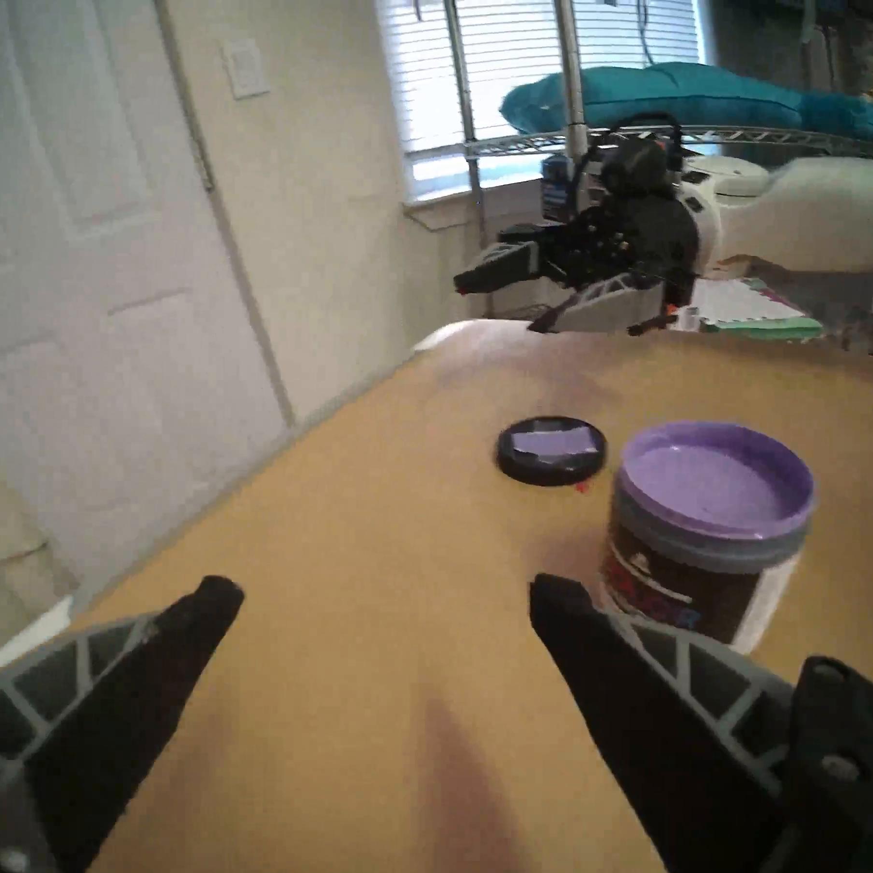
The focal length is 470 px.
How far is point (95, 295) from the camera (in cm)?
102.0
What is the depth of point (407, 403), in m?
0.42
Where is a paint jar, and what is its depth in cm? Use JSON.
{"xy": [712, 502], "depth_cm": 15.8}
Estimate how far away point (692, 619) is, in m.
0.16
